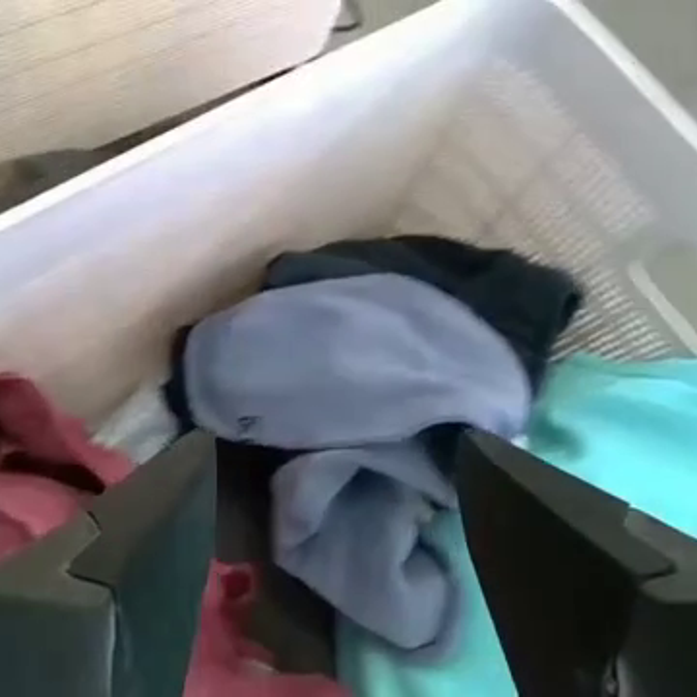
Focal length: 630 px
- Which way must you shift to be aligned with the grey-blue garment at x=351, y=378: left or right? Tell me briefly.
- Right.
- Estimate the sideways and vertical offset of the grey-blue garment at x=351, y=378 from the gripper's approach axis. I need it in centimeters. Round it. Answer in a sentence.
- Shift 2 cm right and 3 cm down.
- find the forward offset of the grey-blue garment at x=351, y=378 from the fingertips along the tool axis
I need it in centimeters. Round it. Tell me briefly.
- Something like 10 cm.
